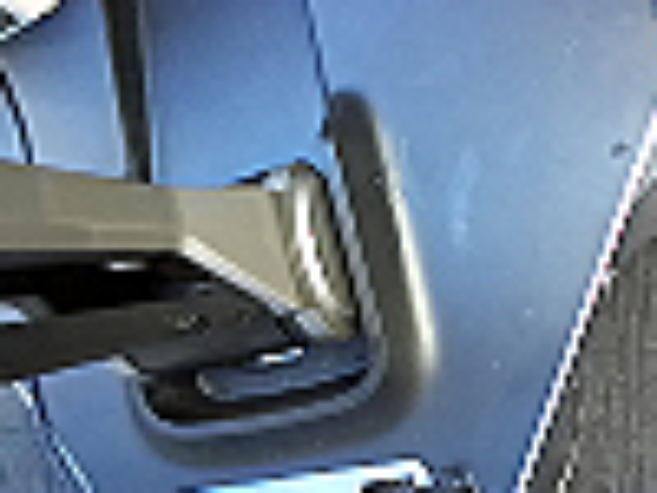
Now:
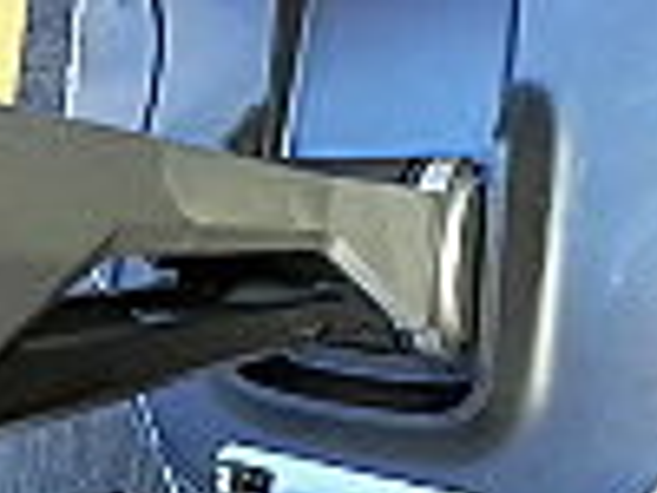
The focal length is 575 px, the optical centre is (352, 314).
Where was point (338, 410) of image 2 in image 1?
[264, 421]
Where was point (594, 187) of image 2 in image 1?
[419, 159]
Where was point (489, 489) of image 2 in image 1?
[417, 447]
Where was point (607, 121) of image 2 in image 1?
[412, 104]
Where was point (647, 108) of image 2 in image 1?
[438, 85]
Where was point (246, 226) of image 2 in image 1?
[86, 226]
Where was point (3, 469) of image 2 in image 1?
out of view
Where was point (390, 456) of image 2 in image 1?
[325, 449]
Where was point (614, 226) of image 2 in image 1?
[444, 186]
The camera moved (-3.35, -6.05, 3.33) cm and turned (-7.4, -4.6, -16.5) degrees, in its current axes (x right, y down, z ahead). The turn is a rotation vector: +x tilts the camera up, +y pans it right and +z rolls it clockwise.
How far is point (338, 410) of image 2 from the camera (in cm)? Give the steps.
Same point in image 1: (264, 421)
Lens distortion: small
Without the rotation = (264, 421) rotated by (7.4, 4.6, 16.5) degrees = (295, 324)
Disparity in y = 324 - 410 = -86 px
Pixels from centre = 324 - 314 = 10 px
Depth = (focal length · move down - pixels from centre · move ahead) / disparity = (575 · (-6.05) - 10 · 3.33) / (-86) = (-3478.75 - 33.3) / (-86) = -3512.05 / (-86) = 40.8 cm
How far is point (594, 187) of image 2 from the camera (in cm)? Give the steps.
Same point in image 1: (419, 159)
Lens distortion: small
Without the rotation = (419, 159) rotated by (7.4, 4.6, 16.5) degrees = (525, 108)
Disparity in y = 108 - 187 = -79 px
Pixels from centre = 108 - 314 = -206 px
Depth = (focal length · move down - pixels from centre · move ahead) / disparity = (575 · (-6.05) - (-206) · 3.33) / (-79) = (-3478.75 - (-685.98)) / (-79) = -2792.77 / (-79) = 35.4 cm
